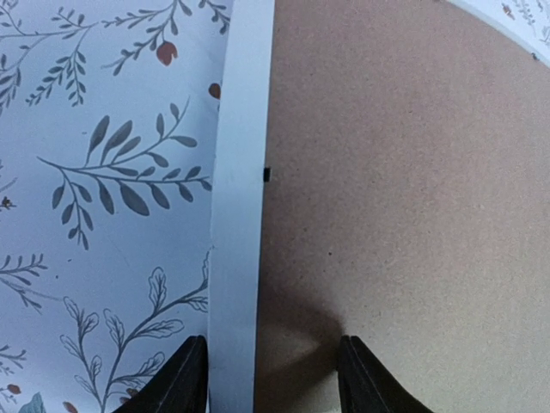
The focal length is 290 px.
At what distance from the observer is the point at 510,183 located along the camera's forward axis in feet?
0.372

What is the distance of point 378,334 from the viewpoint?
0.100 metres

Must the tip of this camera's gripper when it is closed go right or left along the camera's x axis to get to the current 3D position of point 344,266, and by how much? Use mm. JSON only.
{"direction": "right", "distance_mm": 24}

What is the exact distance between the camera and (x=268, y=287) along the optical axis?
9.4 cm

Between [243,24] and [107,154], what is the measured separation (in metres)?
0.069

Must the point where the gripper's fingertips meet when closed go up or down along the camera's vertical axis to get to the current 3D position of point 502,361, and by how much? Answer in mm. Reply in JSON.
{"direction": "down", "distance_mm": 39}

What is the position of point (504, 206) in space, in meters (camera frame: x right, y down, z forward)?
(0.114, 0.002, 0.112)

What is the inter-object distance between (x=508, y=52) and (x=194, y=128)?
179mm

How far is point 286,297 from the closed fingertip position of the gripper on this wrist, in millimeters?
21

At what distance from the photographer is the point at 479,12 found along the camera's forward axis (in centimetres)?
11.6

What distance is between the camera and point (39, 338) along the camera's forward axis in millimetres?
82

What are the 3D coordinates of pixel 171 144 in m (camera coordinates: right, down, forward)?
(-0.035, -0.020, 0.096)

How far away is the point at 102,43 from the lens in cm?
9.1

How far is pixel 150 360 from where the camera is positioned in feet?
0.300

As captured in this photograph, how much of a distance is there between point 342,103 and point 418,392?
5.13 inches

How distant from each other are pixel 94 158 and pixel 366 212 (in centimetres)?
9.9

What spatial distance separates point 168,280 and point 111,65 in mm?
83

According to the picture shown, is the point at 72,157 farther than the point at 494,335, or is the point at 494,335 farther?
the point at 494,335

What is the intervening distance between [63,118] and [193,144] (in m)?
0.054

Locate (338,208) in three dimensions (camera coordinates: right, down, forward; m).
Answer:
(0.022, 0.002, 0.098)

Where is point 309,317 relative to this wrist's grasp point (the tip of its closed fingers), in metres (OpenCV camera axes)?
(0.013, -0.012, 0.002)

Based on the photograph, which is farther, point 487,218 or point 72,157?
point 487,218

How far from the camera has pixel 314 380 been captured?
0.314 feet

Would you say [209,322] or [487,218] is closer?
[209,322]

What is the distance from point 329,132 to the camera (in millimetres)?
98
